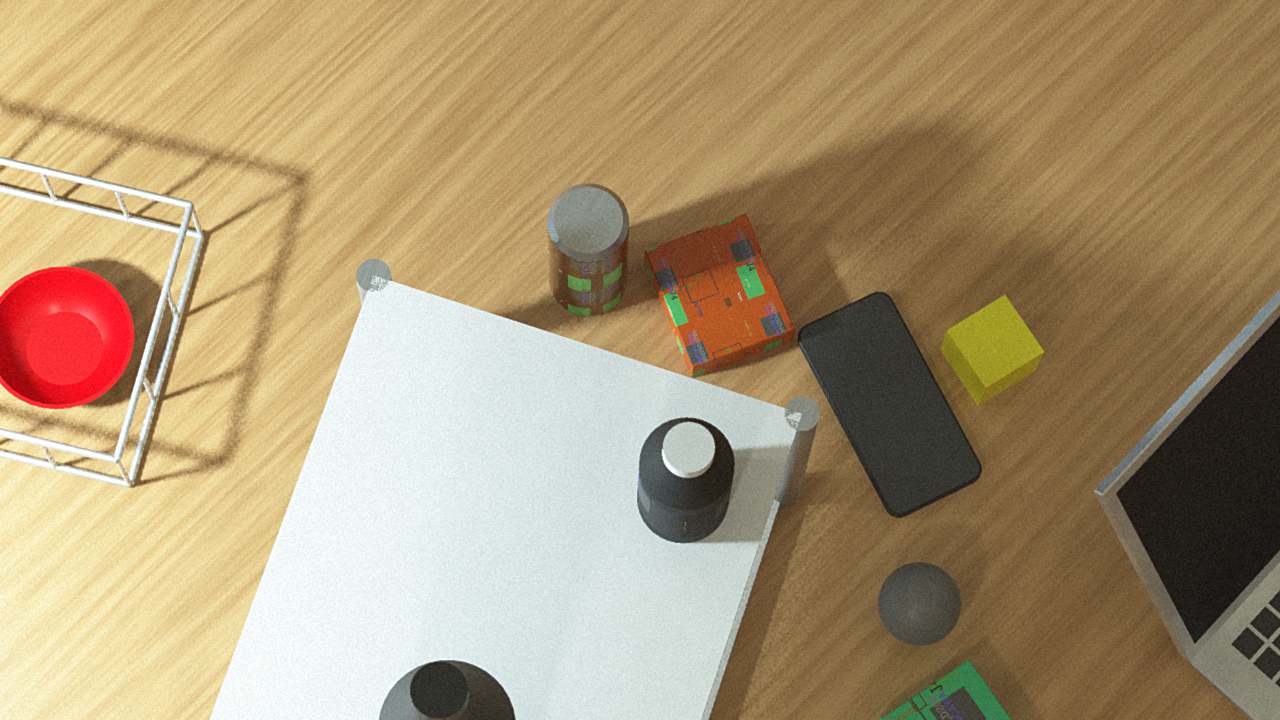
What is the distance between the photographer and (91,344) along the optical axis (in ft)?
7.863

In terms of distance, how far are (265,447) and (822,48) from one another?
476 mm

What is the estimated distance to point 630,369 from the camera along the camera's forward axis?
219.0 centimetres

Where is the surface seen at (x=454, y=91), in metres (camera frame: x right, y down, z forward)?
(-0.129, -0.186, 2.454)

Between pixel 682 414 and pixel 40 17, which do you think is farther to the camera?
pixel 40 17

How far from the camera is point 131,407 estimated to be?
2.314m

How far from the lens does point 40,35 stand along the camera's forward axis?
8.073 feet

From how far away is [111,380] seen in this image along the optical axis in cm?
236.4

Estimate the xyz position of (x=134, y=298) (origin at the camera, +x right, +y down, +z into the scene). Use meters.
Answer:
(-0.344, -0.042, 2.410)

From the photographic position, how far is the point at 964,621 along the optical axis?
2.359 metres

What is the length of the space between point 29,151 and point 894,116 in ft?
1.959

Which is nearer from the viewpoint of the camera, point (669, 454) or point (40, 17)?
point (669, 454)

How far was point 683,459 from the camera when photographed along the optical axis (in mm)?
2044

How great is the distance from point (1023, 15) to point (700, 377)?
0.348 metres

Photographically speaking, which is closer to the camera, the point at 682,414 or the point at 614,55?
the point at 682,414

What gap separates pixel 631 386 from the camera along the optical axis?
7.176 ft

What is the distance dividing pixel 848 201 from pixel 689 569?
384 millimetres
